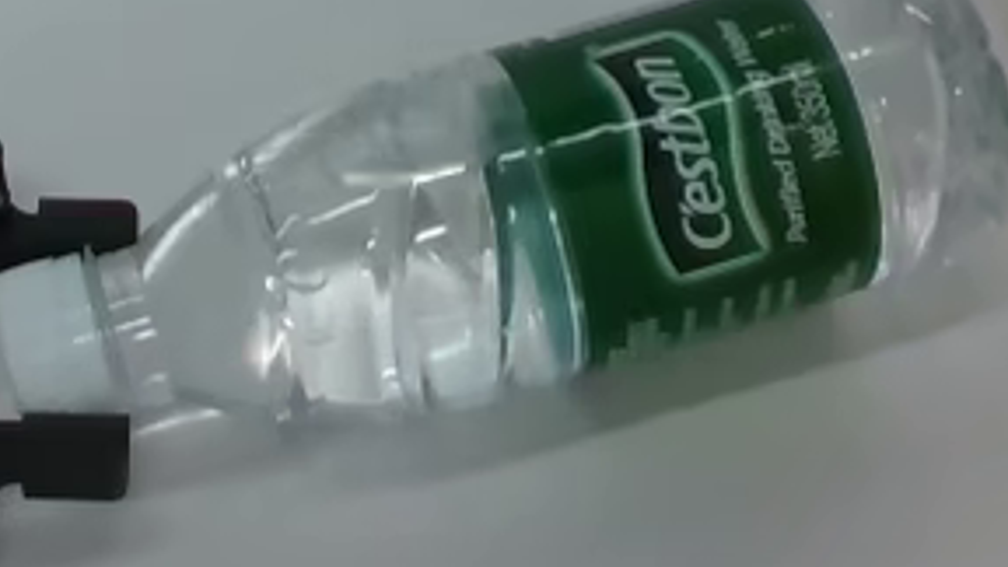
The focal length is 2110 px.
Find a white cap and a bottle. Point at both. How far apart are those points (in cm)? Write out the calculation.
White cap: at (54, 341), depth ≈ 35.1 cm
Bottle: at (642, 183), depth ≈ 34.3 cm
Gap across the image ≈ 10.0 cm
Depth gap = 35.1 - 34.3 = 0.8 cm
Straight-line distance = √(gap across the image² + depth gap²) = √(10.0² + 0.8²) = 10.0 cm
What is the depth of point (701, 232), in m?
0.343
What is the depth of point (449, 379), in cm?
34.3
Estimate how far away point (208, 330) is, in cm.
34.5
